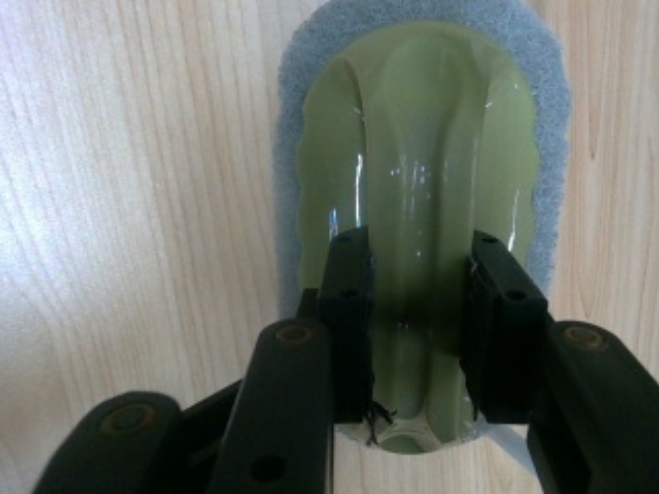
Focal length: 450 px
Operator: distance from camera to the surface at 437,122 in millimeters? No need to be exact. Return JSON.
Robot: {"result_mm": 87}
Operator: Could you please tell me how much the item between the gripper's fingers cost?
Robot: Sorry, the photo can't show its price.
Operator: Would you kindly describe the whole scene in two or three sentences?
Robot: A black two-fingered gripper is positioned around a glossy green plastic handle with a grey-blue, sponge-like pad beneath it. The item is over a light surface with a wood-grain pattern. A bright patch of light falls on the left side of the surface.
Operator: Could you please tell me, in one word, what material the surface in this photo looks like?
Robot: Wood.
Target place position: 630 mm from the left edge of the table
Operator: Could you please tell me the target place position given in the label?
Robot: The target place position is 630 mm from the left edge of the table.
